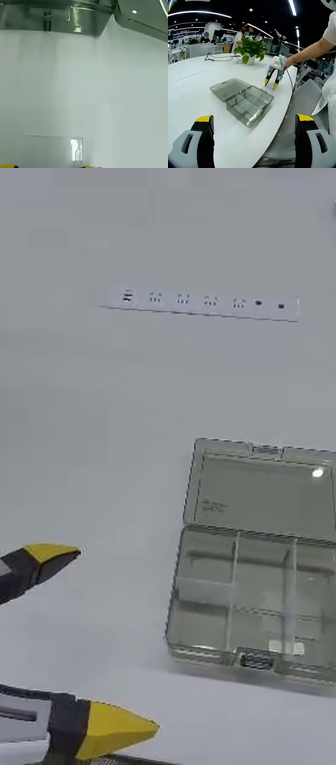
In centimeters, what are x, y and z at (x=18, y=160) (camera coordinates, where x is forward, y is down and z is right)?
(11.1, 6.2, -5.0)

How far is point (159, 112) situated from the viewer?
0.507ft

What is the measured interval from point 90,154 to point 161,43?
161 millimetres

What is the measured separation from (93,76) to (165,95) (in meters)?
0.086

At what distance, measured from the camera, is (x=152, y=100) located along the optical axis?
6.19 inches

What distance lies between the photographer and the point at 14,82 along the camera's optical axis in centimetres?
13.2

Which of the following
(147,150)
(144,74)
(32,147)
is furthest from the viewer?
(144,74)

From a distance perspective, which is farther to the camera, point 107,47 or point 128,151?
point 107,47

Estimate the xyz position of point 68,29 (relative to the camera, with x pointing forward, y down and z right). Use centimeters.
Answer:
(15.0, -5.3, -1.4)

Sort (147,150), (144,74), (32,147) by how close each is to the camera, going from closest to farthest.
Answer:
(32,147) → (147,150) → (144,74)

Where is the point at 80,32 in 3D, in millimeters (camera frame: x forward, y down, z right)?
(155, -51, -2)

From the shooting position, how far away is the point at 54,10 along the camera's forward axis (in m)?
0.123

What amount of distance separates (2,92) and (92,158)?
0.096 metres

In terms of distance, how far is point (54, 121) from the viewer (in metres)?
0.129

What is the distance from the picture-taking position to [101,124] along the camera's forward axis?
136mm

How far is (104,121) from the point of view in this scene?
13.8 centimetres

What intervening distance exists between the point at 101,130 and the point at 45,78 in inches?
2.65

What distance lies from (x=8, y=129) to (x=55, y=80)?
5.8 cm

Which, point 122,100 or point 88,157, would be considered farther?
point 122,100

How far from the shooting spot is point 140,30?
0.142m

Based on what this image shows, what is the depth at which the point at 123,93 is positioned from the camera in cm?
15.2

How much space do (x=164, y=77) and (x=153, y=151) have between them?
0.082 meters

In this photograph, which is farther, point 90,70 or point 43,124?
point 90,70
